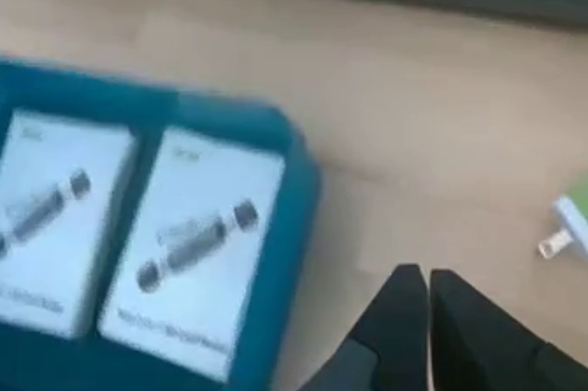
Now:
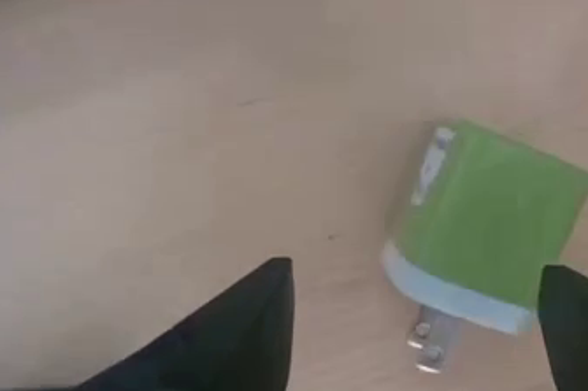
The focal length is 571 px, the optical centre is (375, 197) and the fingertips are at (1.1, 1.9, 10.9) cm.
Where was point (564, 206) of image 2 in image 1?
out of view
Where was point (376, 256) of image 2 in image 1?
[549, 201]
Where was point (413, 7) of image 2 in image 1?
out of view
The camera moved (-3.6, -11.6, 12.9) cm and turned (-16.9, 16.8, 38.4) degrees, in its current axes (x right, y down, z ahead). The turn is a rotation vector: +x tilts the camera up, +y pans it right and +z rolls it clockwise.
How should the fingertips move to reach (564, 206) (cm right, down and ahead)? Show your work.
In image 1: out of view, so can't triangulate
Estimated depth ≈ 12.0 cm
Right of the camera = (x - centre x) * depth / focal length = (564 - 375) * 12.0 / 571 = 4.0 cm
Down from the camera = (y - centre y) * depth / focal length = (206 - 197) * 12.0 / 571 = 0.2 cm
From the fingertips = (right, down, depth) - fingertips = (4.0, 0.2, 12.0) - (1.1, 1.9, 10.9) = (2.9, -1.7, 1.1) cm
Between the fingers? no
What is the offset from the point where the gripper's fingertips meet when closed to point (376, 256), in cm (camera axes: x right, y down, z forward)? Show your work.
In image 1: (549, 201)
Lens distortion: small
Without the rotation = (549, 201) rotated by (16.9, -16.8, -38.4) degrees = (301, -16)
Disparity in y = -16 - 256 = -272 px
Pixels from centre = -16 - 197 = -213 px
Depth = (focal length * move down - pixels from centre * move ahead) / disparity = (571 * (-11.6) - (-213) * 12.9) / (-272) = (-6623.6 - (-2747.7)) / (-272) = -3875.9 / (-272) = 14.2 cm
Right of the camera = (x - centre x) * depth / focal length = (376 - 375) * 14.2 / 571 = 0.0 cm
Down from the camera = (y - centre y) * depth / focal length = (256 - 197) * 14.2 / 571 = 1.5 cm
From the fingertips = (right, down, depth) - fingertips = (0.0, 1.5, 14.2) - (1.1, 1.9, 10.9) = (-1.1, -0.4, 3.3) cm
Between the fingers? no
